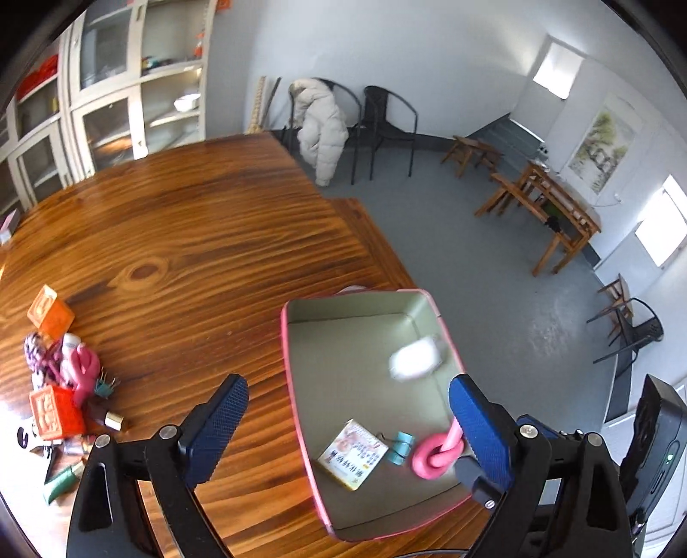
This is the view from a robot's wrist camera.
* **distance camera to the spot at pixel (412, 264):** 5.1 ft.
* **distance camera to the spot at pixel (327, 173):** 5.5 ft.
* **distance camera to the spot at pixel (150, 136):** 3.3 ft.
